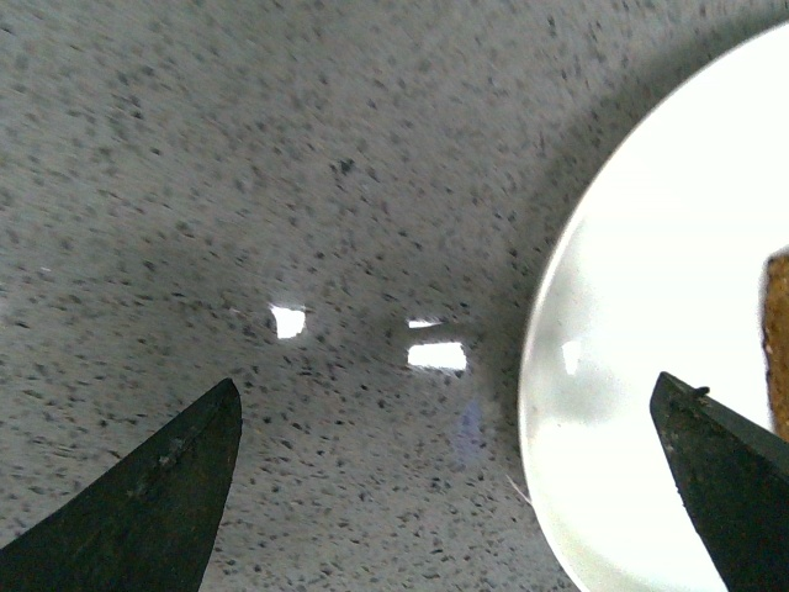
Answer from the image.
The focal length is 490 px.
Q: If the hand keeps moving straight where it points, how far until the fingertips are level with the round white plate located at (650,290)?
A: Roughly 4.2 cm.
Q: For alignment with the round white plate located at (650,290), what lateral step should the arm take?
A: 6.2 cm to the right.
